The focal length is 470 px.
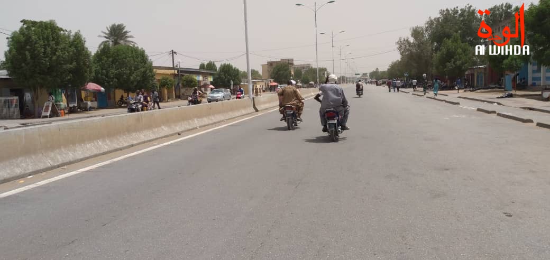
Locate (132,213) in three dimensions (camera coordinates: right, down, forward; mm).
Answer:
(-1645, 967, 5453)

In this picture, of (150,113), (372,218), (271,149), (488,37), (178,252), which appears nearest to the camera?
(178,252)

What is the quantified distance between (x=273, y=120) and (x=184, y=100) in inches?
1960

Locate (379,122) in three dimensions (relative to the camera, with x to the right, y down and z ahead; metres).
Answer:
(3.69, -0.25, 16.70)

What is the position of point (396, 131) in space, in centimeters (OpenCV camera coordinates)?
(354, 4, 1377)

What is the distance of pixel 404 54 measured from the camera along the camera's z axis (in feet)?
251

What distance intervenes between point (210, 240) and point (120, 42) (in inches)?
2609

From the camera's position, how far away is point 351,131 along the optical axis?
45.8ft

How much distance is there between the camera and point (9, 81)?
3584 centimetres

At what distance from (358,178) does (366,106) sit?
68.8 ft

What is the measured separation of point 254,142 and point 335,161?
3606 mm

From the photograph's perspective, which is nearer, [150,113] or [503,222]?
[503,222]

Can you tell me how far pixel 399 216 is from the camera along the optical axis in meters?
5.09

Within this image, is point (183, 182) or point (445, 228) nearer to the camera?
point (445, 228)

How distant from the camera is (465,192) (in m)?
6.12

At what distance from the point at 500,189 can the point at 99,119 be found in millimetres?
8056

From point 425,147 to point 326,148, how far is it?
7.10 ft

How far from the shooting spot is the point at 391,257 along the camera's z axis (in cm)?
394

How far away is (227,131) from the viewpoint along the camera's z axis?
1515 cm

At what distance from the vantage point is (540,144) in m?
10.6

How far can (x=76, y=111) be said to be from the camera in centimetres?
4075

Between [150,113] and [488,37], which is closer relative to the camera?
[150,113]

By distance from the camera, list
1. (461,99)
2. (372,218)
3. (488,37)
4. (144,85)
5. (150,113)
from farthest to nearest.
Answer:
(488,37) → (144,85) → (461,99) → (150,113) → (372,218)
